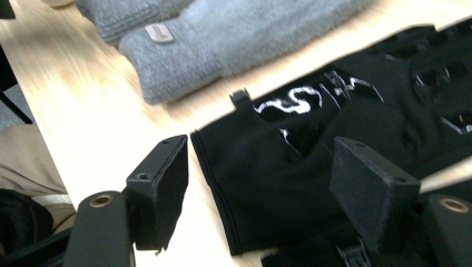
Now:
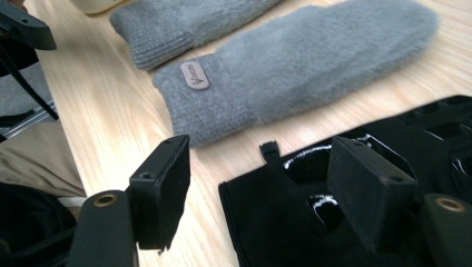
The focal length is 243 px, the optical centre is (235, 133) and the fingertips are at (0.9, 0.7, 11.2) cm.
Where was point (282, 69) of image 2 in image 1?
[244, 16]
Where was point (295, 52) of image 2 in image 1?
[255, 1]
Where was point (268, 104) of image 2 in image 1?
[233, 49]
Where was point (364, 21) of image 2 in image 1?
out of view
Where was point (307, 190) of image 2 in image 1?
[280, 125]
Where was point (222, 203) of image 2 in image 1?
[194, 148]
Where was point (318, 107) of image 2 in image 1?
[285, 55]
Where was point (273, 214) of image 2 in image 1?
[246, 151]
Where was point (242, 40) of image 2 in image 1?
[204, 2]
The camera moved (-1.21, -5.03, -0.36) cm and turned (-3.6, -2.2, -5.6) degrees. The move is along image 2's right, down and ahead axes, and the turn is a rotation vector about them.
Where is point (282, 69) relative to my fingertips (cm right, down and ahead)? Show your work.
Match in image 1: (244, 16)
Lens distortion: small
With the camera's turn undone = (244, 16) rotated by (3.6, 2.2, 5.6) degrees = (266, -2)
Shift in y = -2 − 69 = -71 px
Pixels from centre = -2 − 133 = -135 px
Depth = (focal length × move down − pixels from centre × move ahead) ÷ shift = (243 × (-5.03) − (-135) × (-0.36)) ÷ (-71) = (-1222.29 − 48.6) ÷ (-71) = -1270.89 ÷ (-71) = 17.9 cm
Right of the camera = (x − centre x) × depth ÷ focal length = (282 − 235) × 17.9 ÷ 243 = 3.5 cm
Down from the camera = (y − centre y) × depth ÷ focal length = (69 − 133) × 17.9 ÷ 243 = -4.7 cm
Offset = (right, down, depth) − fingertips = (3.5, -4.7, 17.9) − (0.9, 0.7, 11.2) = (2.6, -5.4, 6.7) cm
If I closed now, would that point be between the fingertips? no
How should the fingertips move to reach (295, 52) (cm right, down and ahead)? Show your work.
Match in image 1: (255, 1)
Lens distortion: small
With the camera's turn undone = (255, 1) rotated by (3.6, 2.2, 5.6) degrees = (279, -17)
Shift in y = -17 − 52 = -69 px
Pixels from centre = -17 − 133 = -150 px
Depth = (focal length × move down − pixels from centre × move ahead) ÷ shift = (243 × (-5.03) − (-150) × (-0.36)) ÷ (-69) = (-1222.29 − 54) ÷ (-69) = -1276.29 ÷ (-69) = 18.5 cm
Right of the camera = (x − centre x) × depth ÷ focal length = (295 − 235) × 18.5 ÷ 243 = 4.6 cm
Down from the camera = (y − centre y) × depth ÷ focal length = (52 − 133) × 18.5 ÷ 243 = -6.2 cm
Offset = (right, down, depth) − fingertips = (4.6, -6.2, 18.5) − (0.9, 0.7, 11.2) = (3.7, -6.9, 7.3) cm
If I closed now, would that point be between the fingertips? no
